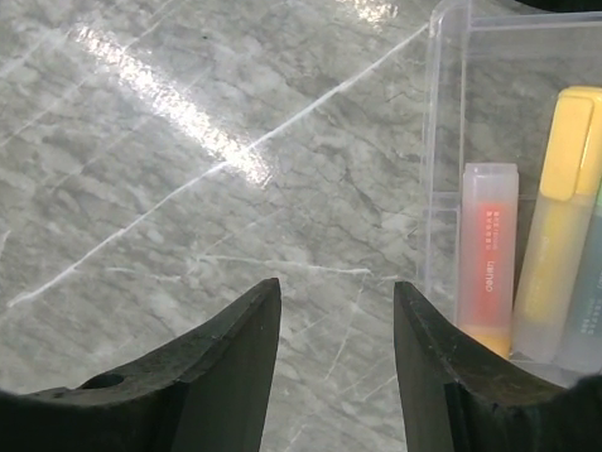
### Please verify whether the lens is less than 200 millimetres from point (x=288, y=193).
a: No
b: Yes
a

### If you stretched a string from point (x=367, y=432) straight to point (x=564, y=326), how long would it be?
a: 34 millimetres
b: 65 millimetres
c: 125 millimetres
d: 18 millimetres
c

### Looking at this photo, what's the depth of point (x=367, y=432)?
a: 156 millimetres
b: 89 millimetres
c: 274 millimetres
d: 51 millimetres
c

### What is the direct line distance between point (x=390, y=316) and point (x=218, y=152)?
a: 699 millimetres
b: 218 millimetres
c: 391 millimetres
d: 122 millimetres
d

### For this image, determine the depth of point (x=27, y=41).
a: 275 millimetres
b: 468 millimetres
a

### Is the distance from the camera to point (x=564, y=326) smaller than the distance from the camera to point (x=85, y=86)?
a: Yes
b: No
a

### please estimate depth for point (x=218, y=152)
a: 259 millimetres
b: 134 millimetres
a

